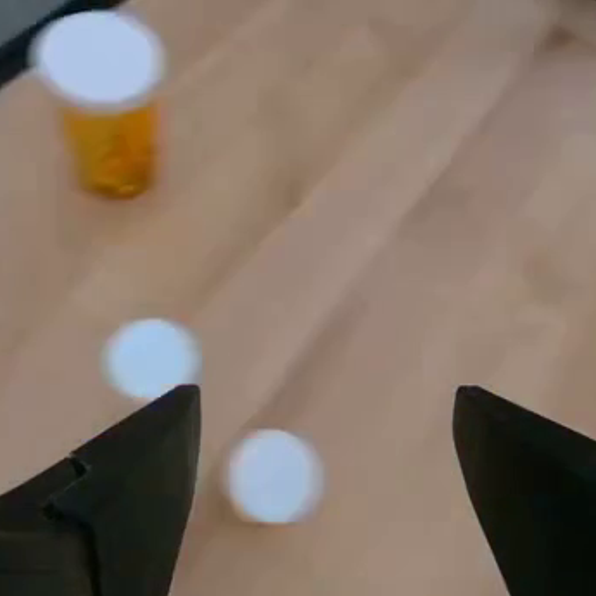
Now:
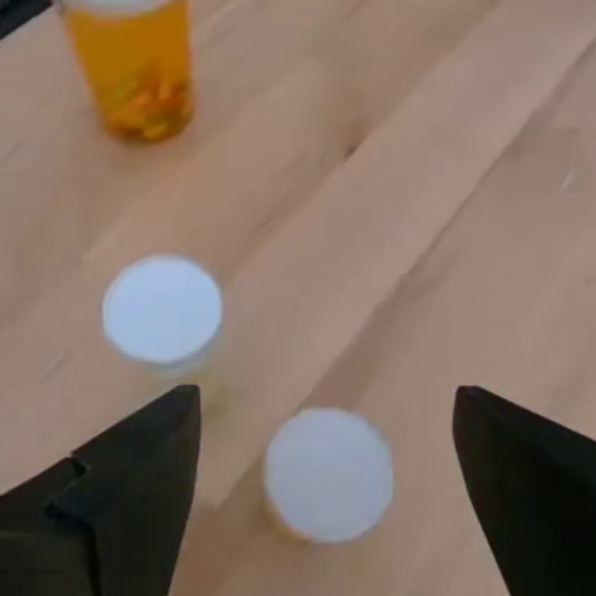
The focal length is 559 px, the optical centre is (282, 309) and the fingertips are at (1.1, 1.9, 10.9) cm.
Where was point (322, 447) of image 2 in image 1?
[267, 460]
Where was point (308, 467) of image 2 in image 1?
[257, 476]
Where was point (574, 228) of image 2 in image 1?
[465, 273]
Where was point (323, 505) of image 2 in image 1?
[269, 506]
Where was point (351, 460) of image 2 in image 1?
[290, 470]
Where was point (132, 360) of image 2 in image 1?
[110, 388]
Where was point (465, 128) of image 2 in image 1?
[384, 187]
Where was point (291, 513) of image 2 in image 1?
[244, 513]
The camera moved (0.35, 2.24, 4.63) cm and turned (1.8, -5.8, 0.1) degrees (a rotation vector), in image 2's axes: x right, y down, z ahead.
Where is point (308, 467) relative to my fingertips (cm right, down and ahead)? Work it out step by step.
Match in image 1: (257, 476)
Lens distortion: small, but the point shifts too little to triangulate reliably
Estimated depth ~ 11.1 cm
Right of the camera = (x - centre x) * depth / focal length = (308 - 282) * 11.1 / 559 = 0.5 cm
Down from the camera = (y - centre y) * depth / focal length = (467 - 309) * 11.1 / 559 = 3.1 cm
Offset = (right, down, depth) - fingertips = (0.5, 3.1, 11.1) - (1.1, 1.9, 10.9) = (-0.6, 1.2, 0.2) cm
Would the fingertips close on that exact spot? maybe
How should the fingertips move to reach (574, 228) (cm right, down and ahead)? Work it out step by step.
Match in image 1: (465, 273)
Lens distortion: small
Corrected for the turn = (465, 273) rotated by (-1.8, 5.8, -0.1) degrees = (530, 289)
Shift in y = 289 - 228 = 61 px
Pixels from centre = 289 - 309 = -20 px
Depth = (focal length * move down - pixels from centre * move ahead) / shift = (559 * 2.24 - (-20) * 4.63) / 61 = (1252.16 - (-92.6)) / 61 = 1344.76 / 61 = 22.0 cm
Right of the camera = (x - centre x) * depth / focal length = (574 - 282) * 22.0 / 559 = 11.5 cm
Down from the camera = (y - centre y) * depth / focal length = (228 - 309) * 22.0 / 559 = -3.2 cm
Offset = (right, down, depth) - fingertips = (11.5, -3.2, 22.0) - (1.1, 1.9, 10.9) = (10.4, -5.1, 11.1) cm
Would the fingertips close on that exact spot? no
